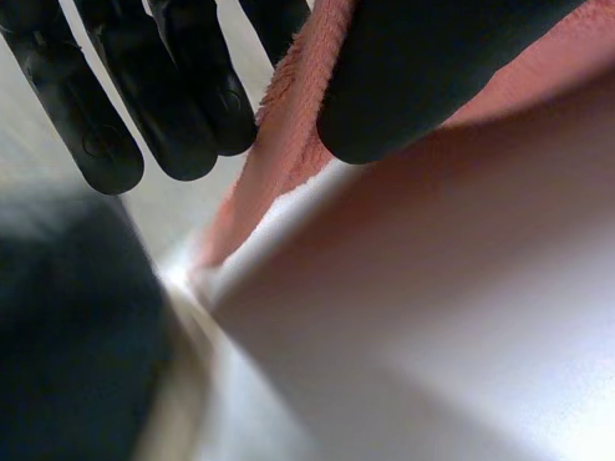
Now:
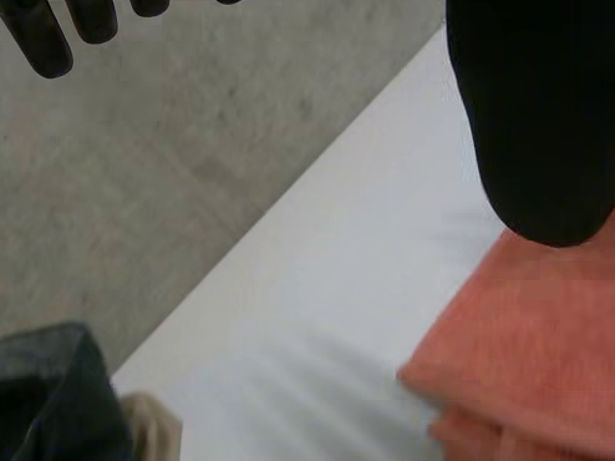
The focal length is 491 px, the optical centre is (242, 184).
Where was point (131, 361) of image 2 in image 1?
hidden
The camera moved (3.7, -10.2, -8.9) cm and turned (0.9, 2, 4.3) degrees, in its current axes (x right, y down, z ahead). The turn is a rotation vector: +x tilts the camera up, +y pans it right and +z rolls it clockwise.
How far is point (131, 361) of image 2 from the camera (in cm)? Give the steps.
In image 1: hidden, so can't triangulate
Depth by eye ≈ 64.0 cm
